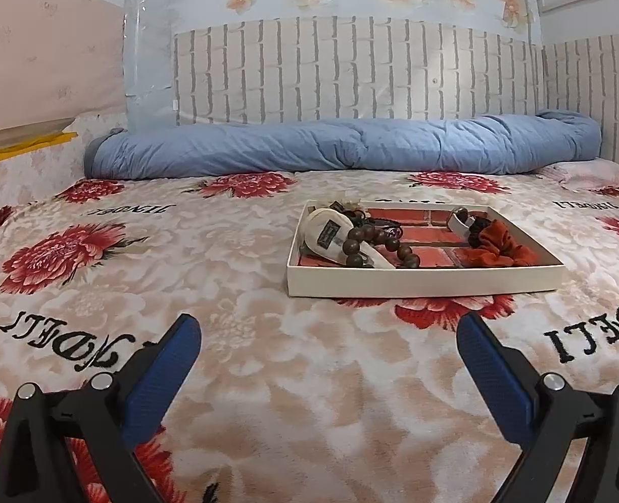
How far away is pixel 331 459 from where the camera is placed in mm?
154

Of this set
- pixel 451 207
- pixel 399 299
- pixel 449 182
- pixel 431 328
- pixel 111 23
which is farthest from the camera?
pixel 111 23

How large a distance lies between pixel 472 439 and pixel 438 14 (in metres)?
1.55

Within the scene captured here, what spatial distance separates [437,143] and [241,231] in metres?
0.72

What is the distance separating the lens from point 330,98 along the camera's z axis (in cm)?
122.6

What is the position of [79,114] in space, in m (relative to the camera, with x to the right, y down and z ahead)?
(-0.877, -0.487, 0.850)

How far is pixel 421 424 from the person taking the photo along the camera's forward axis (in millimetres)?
172

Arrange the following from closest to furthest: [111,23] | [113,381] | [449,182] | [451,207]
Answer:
[113,381] → [451,207] → [449,182] → [111,23]

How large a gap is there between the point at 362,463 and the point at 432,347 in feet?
0.41

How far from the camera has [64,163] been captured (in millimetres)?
814

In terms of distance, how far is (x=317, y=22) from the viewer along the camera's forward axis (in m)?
1.08

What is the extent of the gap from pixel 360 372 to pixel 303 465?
0.09 meters

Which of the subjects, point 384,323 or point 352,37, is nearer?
point 384,323

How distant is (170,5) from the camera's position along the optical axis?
102.6cm

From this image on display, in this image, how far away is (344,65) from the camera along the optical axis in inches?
45.74

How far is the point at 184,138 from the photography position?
3.059 feet

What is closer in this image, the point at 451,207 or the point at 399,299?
the point at 399,299

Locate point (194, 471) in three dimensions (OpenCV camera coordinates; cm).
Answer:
(-6.9, 13.1, 14.2)

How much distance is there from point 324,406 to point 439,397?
0.269ft

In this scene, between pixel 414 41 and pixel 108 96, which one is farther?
pixel 414 41

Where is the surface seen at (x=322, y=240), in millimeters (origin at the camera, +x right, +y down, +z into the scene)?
(16, -13, 370)

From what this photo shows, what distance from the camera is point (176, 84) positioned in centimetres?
120.2

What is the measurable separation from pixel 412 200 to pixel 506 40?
4.056 ft
